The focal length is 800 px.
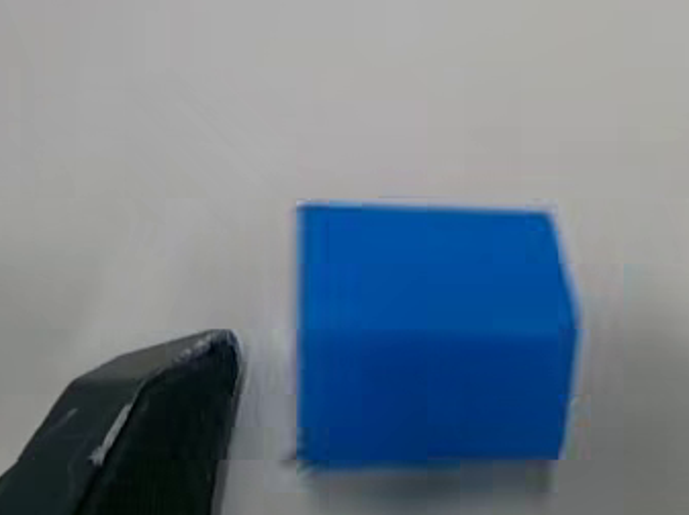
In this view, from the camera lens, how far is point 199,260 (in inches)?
4.51

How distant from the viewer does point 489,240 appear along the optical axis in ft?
0.30

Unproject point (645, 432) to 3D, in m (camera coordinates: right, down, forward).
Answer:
(0.039, 0.023, 0.100)

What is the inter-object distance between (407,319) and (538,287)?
0.01 meters

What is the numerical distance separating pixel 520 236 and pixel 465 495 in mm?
32

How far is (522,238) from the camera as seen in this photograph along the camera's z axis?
0.09 meters

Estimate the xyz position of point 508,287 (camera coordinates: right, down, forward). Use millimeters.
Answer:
(18, 3, 85)

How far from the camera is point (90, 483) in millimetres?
65

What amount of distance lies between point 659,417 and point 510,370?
0.105 ft

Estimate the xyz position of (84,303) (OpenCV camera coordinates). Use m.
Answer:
(-0.034, 0.006, 0.110)

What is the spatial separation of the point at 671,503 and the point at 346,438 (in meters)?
0.04

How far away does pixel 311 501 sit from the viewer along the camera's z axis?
0.09m

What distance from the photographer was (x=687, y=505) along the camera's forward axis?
0.09 meters

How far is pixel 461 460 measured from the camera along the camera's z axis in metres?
0.09

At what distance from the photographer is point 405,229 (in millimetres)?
91

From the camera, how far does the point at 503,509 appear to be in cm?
9.3
